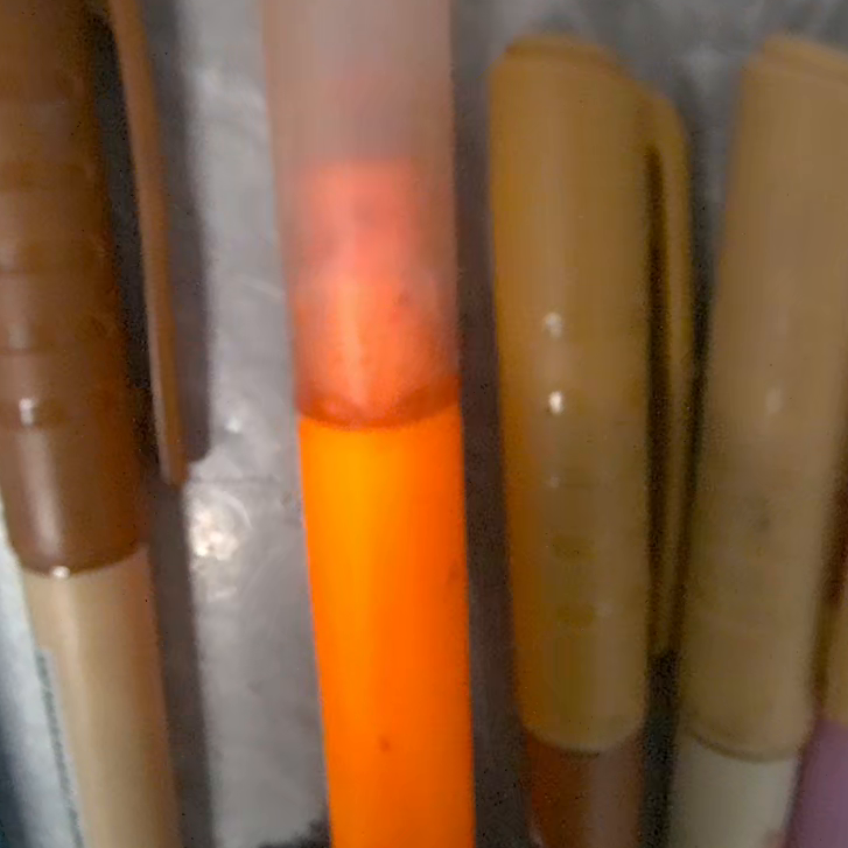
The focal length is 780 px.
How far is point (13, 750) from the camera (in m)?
0.092
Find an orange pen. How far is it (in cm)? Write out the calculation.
Position in the image: (405, 794)
Endpoints: (308, 543), (464, 537)
Size in the image = sqrt((464 - 308)^2 + (543 - 537)^2) = 156 px
Actual size: about 1.4 cm
Depth = focal length * actual size / size in the image = 780 * 1.4 / 156 = 7.0 cm
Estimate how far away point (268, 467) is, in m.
0.081
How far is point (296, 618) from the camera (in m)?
0.086
